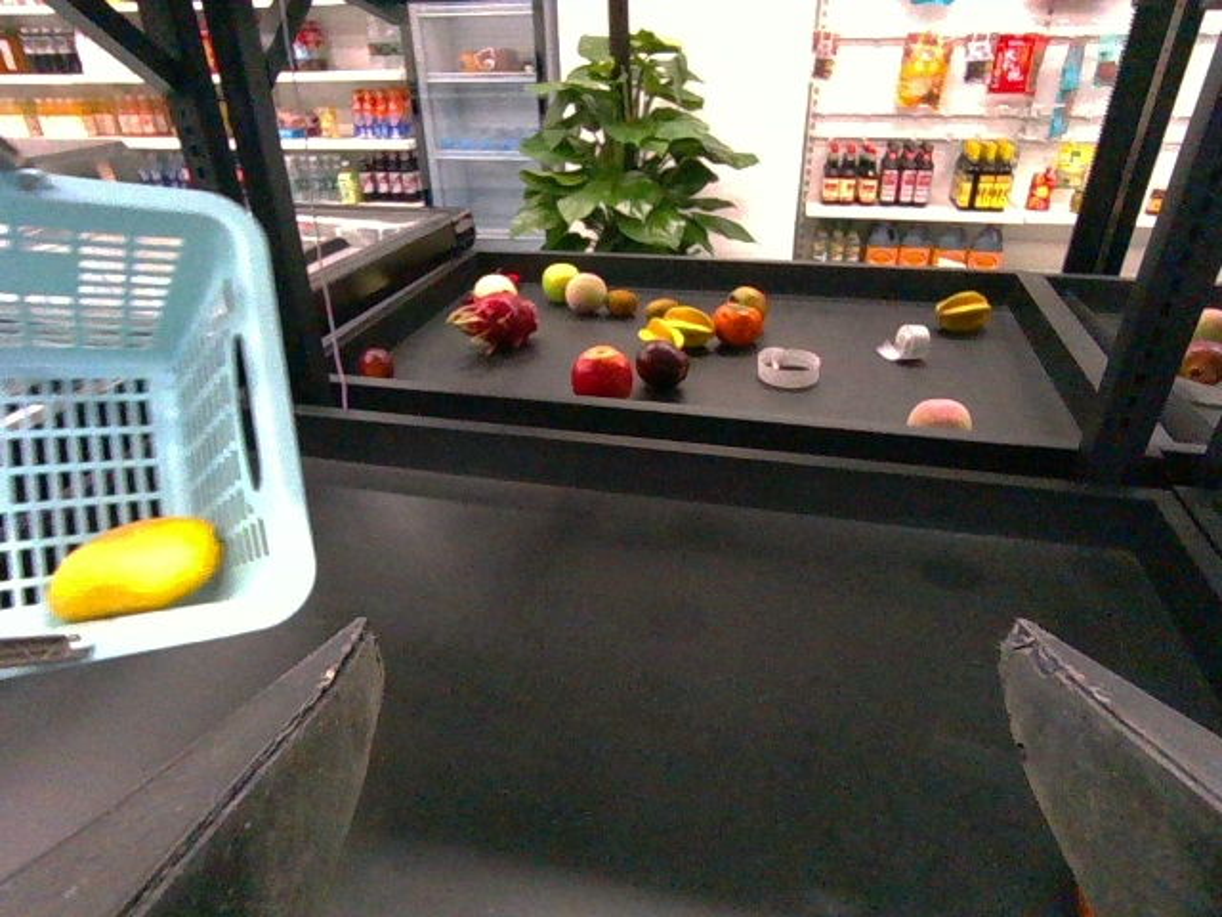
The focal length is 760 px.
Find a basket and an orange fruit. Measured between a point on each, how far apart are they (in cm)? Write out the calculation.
Basket: at (174, 247), depth ≈ 45.1 cm
Orange fruit: at (737, 319), depth ≈ 133.3 cm
Offset in the image plane ≈ 49.8 cm
Depth offset = 133.3 - 45.1 = 88.2 cm
Total distance = √(offset in the image plane² + depth offset²) = √(49.8² + 88.2²) = 101.3 cm
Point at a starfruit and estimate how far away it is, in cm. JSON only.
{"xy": [959, 308], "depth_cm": 137.0}
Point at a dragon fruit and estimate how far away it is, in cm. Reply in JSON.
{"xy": [491, 319], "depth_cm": 131.1}
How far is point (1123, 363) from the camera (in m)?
0.779
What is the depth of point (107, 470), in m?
0.567
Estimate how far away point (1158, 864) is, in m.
0.074
